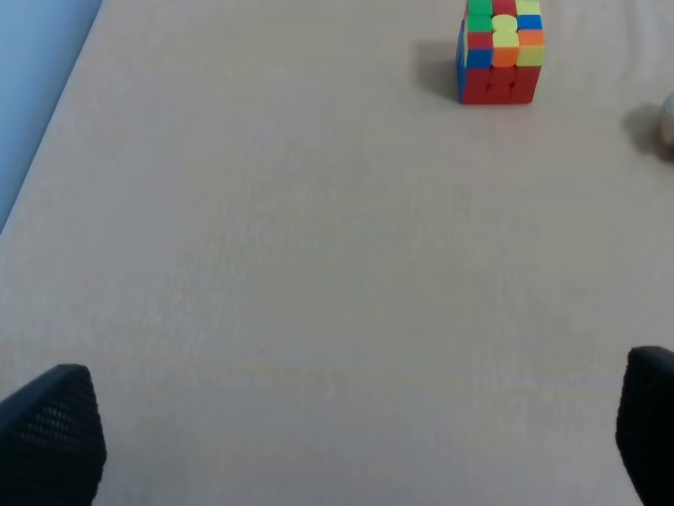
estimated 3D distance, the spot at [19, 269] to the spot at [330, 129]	23.8 cm
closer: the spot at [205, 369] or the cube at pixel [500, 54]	the spot at [205, 369]
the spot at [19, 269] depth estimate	43.1 cm
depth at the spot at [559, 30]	53.9 cm
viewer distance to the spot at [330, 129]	48.9 cm
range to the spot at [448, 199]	44.9 cm
